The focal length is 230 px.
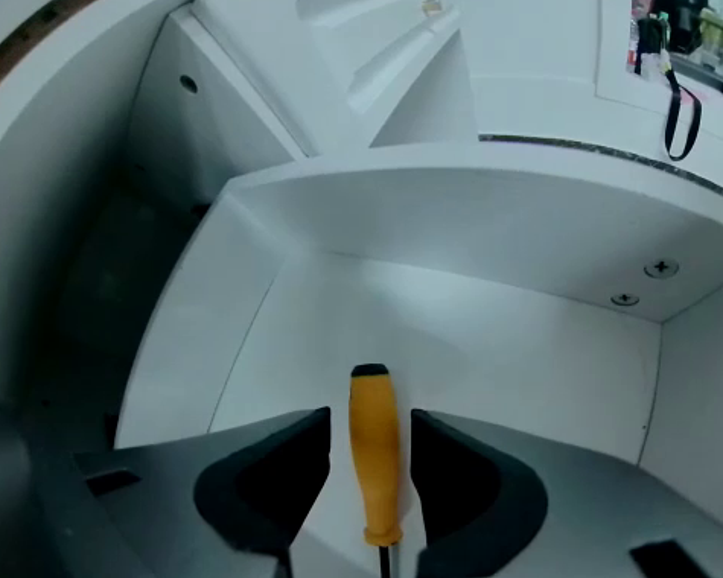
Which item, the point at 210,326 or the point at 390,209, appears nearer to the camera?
the point at 390,209

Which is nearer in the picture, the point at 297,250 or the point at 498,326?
the point at 498,326

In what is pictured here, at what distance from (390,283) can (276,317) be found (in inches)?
4.11

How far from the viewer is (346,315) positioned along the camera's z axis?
16.4 cm

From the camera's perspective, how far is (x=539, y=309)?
0.110 meters

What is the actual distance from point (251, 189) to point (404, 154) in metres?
0.109

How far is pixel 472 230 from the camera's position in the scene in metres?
0.097

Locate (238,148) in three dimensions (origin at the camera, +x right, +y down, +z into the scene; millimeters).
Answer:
(-91, -104, 146)

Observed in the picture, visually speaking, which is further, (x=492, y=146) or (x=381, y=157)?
(x=381, y=157)

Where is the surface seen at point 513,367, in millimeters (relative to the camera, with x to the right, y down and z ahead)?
(82, 42, 106)

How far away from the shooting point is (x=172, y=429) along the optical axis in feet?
0.480

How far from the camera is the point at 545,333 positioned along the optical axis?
4.11 inches

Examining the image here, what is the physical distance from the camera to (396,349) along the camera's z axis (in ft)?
0.456

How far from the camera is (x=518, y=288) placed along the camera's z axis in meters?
0.120

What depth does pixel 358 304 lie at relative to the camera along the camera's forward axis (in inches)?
6.44

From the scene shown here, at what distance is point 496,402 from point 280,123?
203 mm

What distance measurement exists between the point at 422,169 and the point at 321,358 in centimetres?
13.3

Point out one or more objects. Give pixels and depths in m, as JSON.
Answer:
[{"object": "open white drawer", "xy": [510, 350], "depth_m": 0.110}]
